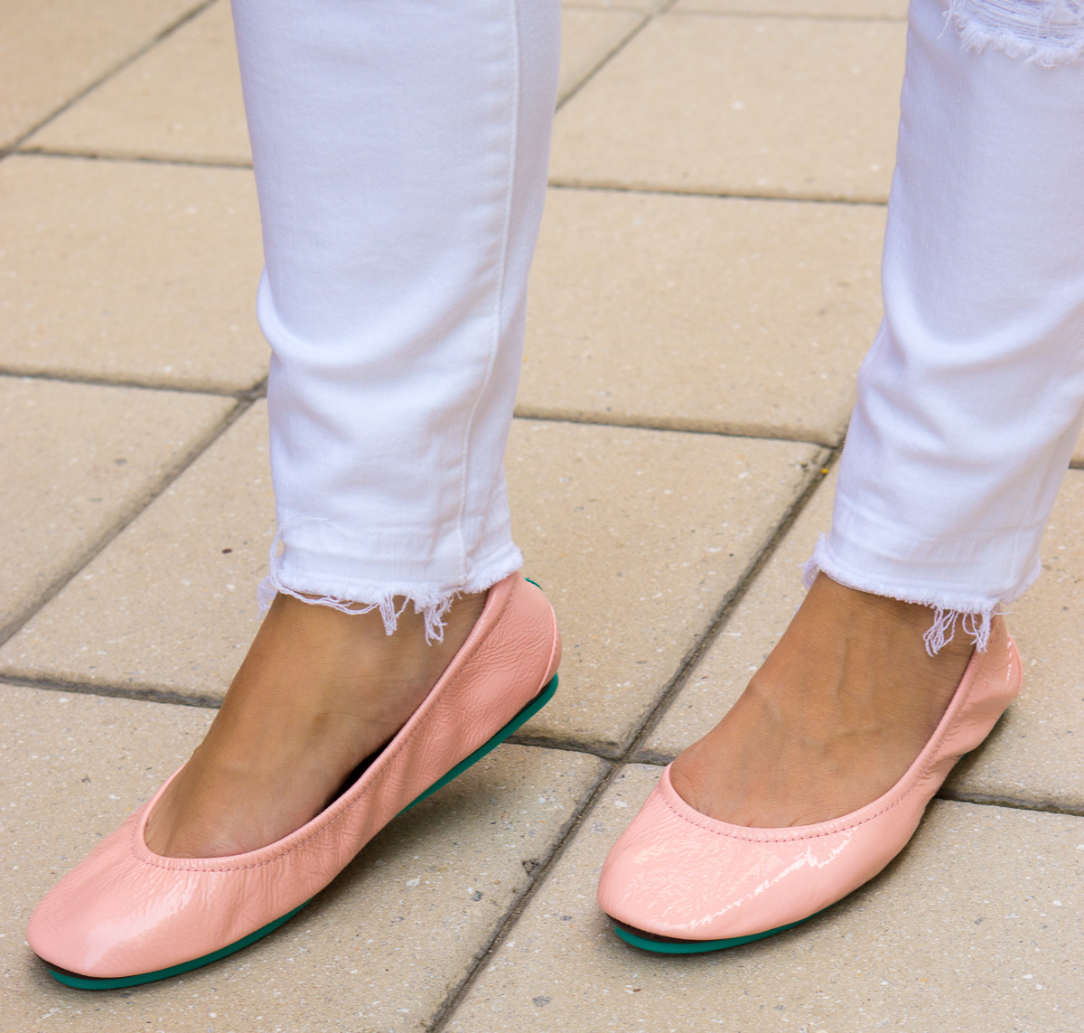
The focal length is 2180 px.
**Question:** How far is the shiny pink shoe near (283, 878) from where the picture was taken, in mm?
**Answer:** Looks like 786 mm.

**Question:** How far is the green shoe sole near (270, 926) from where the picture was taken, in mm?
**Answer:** Looks like 793 mm.

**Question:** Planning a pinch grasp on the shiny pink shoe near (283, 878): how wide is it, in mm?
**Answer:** I'd estimate 69 mm.

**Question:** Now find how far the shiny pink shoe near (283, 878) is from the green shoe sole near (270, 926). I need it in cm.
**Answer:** They're about 2.1 cm apart.

